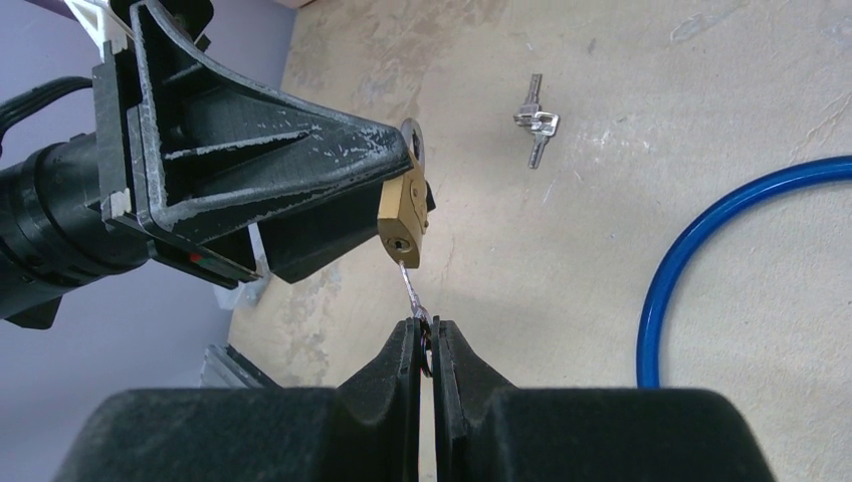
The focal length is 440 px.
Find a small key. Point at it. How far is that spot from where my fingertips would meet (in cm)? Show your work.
Where the fingertips would meet: at (428, 324), depth ≈ 14.8 cm
Small key: at (546, 121), depth ≈ 32.1 cm
Ahead = object depth − fingertip depth = 32.1 − 14.8 = 17.3 cm
Right of the fingertips ≈ 8.4 cm
Down from the fingertips ≈ -11.9 cm
Total distance = √(ahead² + right² + down²) = √(17.3² + 8.4² + (-11.9)²) = 22.6 cm
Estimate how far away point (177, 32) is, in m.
0.16
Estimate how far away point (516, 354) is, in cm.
31.3
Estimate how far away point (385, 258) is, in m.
0.42
